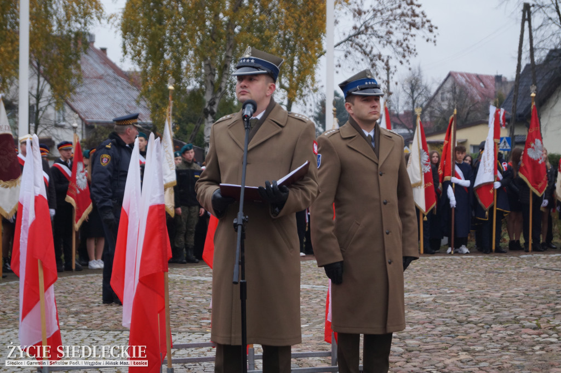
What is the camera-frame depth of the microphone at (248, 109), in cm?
373.8
